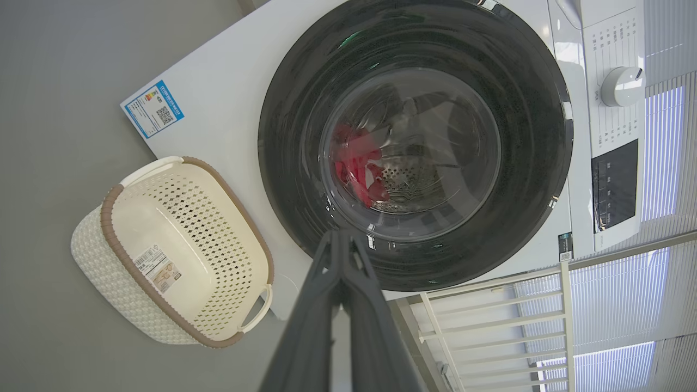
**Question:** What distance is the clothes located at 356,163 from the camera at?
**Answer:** 51.4 cm.

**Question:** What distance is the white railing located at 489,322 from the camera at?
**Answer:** 139.7 cm.

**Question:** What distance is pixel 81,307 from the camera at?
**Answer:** 33.4 cm.

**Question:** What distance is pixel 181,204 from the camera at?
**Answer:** 49.0 cm.

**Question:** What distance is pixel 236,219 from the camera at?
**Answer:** 50.4 cm.

